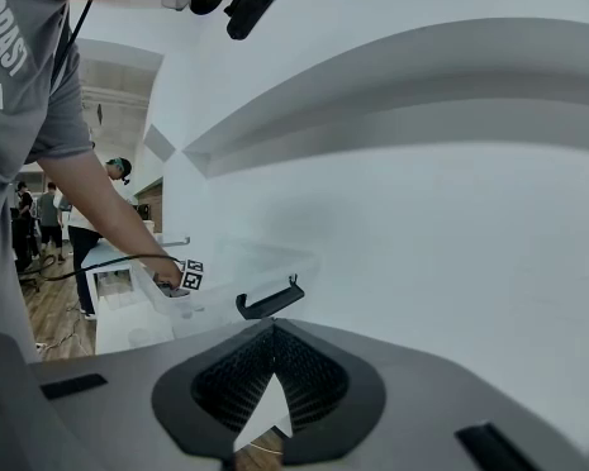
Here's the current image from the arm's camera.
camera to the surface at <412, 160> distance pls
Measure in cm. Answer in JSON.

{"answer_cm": 32.8}

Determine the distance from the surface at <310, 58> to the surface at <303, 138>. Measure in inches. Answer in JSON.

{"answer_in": 8.5}

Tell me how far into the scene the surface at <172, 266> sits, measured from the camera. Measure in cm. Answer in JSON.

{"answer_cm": 48.4}

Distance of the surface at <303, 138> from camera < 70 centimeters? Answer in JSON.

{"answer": true}

